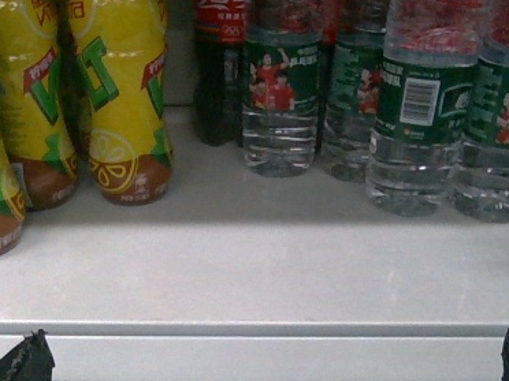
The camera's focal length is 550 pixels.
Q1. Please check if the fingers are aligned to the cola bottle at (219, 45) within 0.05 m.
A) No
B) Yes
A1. B

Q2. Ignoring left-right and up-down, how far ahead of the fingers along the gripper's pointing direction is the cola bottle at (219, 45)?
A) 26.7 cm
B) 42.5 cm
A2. B

